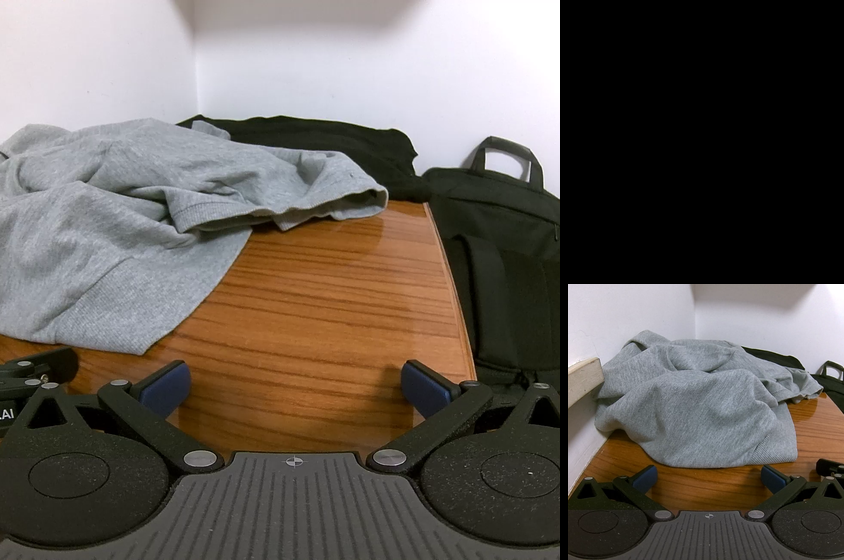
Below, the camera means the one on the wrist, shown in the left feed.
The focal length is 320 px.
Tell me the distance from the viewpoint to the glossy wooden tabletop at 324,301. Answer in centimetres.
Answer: 19.9cm
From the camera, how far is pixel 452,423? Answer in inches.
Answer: 2.6in
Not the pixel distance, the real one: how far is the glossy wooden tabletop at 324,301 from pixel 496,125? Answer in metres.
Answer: 0.663m
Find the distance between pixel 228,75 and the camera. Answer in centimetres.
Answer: 61.7cm
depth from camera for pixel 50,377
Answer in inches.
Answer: 4.4in
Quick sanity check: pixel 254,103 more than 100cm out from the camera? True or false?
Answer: False
